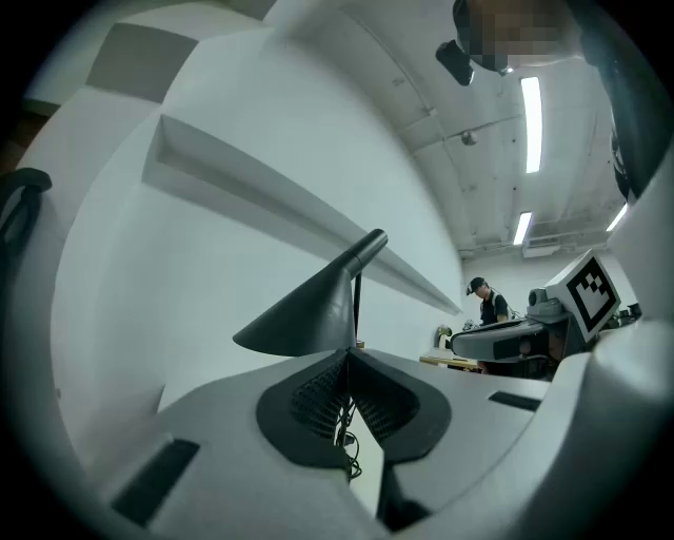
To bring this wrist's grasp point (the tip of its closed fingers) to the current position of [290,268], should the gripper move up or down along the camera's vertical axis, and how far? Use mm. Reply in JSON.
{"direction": "up", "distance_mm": 60}

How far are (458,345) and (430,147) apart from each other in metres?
2.141

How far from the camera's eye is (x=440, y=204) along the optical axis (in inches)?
85.29

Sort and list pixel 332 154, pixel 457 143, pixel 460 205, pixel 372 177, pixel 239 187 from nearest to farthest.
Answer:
pixel 239 187 < pixel 332 154 < pixel 372 177 < pixel 457 143 < pixel 460 205

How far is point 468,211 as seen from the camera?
6.939 feet

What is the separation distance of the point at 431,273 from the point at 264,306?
4.609ft

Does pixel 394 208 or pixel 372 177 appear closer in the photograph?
pixel 372 177

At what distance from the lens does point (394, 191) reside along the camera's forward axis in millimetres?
993

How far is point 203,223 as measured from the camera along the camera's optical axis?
403mm

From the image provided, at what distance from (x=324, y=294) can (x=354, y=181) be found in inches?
26.75

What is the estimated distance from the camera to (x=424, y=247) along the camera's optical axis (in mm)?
1310

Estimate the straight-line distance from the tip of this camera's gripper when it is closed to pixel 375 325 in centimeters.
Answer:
92.7

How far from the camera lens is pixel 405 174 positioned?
124.5cm

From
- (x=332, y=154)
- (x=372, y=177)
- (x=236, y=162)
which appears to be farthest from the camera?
(x=372, y=177)

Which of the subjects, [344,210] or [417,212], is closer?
[344,210]

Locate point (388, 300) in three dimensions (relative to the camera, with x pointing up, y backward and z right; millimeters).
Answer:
(-213, -1096, 342)

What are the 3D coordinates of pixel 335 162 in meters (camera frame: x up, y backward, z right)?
(0.465, -0.613, -0.020)

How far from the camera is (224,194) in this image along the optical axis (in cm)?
45.1

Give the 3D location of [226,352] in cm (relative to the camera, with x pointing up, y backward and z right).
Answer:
(-26.0, -40.6, -35.5)

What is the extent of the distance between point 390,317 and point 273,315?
1.066m

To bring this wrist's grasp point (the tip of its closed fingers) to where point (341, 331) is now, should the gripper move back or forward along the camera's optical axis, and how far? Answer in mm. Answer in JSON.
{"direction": "forward", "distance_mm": 59}

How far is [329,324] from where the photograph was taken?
0.164m

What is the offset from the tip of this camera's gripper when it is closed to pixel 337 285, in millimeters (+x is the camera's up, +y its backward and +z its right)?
(34, -96, -11)

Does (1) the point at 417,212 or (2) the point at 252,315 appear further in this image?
(1) the point at 417,212

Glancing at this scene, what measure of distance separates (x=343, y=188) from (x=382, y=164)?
554 mm

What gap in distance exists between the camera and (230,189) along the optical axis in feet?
1.515

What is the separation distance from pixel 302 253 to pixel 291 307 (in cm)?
50.4
